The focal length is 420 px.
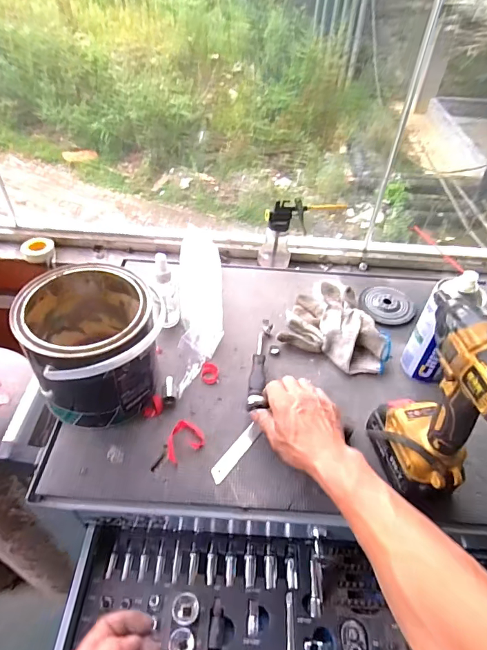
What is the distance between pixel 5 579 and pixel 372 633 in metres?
1.211

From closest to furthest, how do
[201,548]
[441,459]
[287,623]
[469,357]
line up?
[469,357]
[441,459]
[287,623]
[201,548]

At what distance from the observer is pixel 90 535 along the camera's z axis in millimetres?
533

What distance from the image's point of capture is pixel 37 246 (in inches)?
33.98

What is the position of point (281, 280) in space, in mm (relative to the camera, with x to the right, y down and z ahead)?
(70, -83, 776)

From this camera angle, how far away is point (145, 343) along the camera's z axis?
0.473m

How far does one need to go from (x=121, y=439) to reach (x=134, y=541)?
14.0 centimetres

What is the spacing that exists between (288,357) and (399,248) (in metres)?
0.397

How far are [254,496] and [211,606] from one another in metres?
0.146

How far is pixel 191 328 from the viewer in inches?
26.50

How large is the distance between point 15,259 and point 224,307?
0.476m

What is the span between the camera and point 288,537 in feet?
1.875

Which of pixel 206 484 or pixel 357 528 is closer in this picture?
pixel 357 528

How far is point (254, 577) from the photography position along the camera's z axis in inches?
21.13

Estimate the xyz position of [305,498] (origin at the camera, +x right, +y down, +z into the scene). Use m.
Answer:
(0.075, 0.209, 0.504)

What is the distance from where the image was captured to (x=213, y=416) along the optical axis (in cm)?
58.1

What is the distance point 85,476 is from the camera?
52.0 centimetres

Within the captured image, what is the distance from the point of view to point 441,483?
456mm

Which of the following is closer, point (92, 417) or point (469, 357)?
point (469, 357)

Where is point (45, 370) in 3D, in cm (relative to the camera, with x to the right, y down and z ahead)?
(-22.0, 5.1, 46.4)

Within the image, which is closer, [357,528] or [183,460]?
[357,528]

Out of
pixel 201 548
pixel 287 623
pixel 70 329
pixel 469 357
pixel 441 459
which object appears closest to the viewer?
pixel 469 357

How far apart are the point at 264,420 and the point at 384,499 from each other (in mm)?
174
